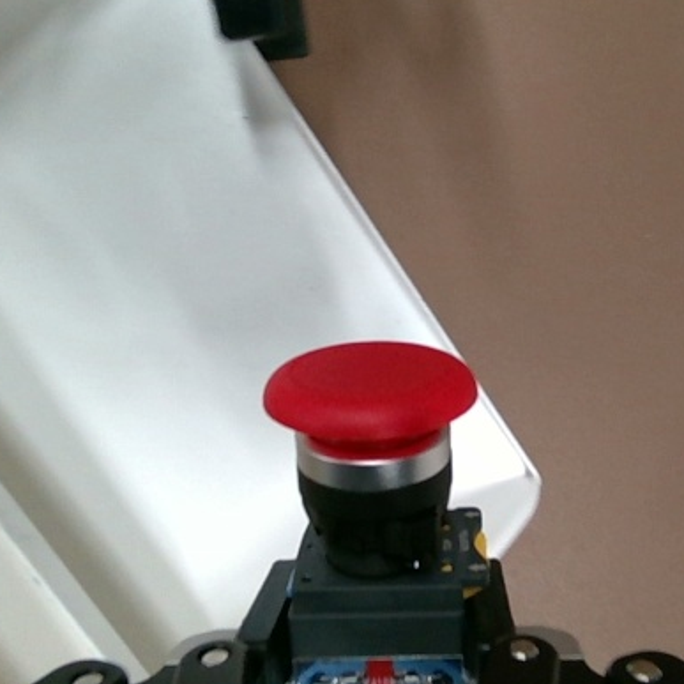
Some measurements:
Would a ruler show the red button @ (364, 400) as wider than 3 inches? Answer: no
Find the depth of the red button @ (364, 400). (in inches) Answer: 4.9 inches
